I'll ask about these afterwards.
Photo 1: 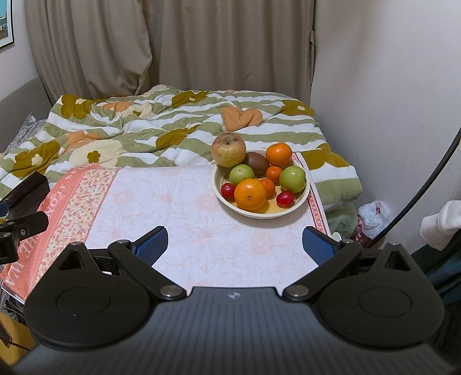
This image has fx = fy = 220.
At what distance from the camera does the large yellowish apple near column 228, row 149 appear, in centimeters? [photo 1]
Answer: 42.1
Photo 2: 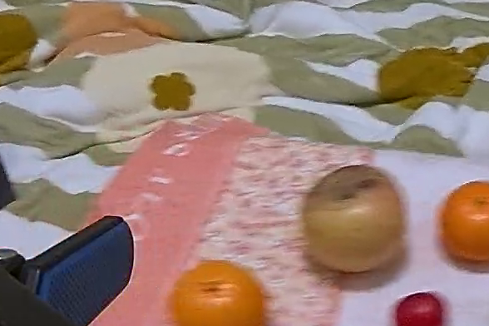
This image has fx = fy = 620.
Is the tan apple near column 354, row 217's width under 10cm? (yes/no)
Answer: Yes.
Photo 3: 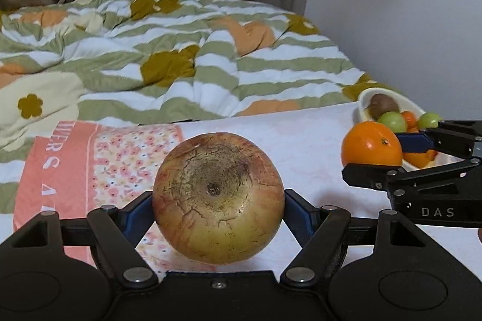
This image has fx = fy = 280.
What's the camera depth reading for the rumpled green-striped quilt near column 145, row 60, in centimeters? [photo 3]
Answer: 74.1
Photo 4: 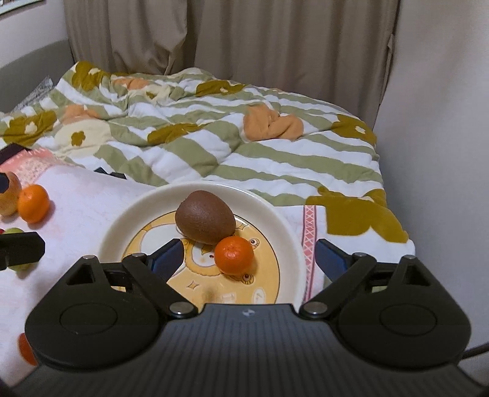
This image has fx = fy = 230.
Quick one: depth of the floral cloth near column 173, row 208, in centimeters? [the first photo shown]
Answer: 41.5
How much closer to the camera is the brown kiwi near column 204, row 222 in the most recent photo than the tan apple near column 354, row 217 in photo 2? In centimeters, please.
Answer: 16.3
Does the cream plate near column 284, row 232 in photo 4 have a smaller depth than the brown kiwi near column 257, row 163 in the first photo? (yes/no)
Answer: Yes.
